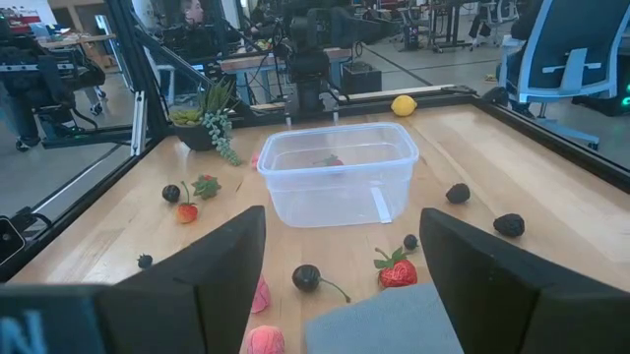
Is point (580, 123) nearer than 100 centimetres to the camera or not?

No.

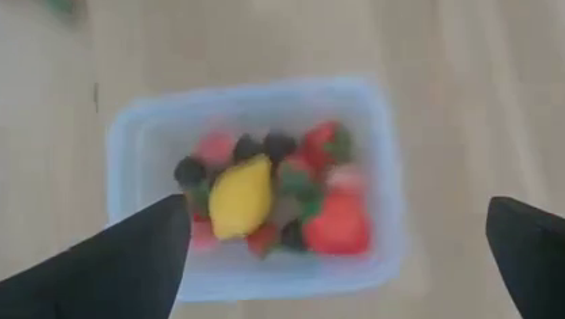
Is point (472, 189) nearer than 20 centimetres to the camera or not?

No.

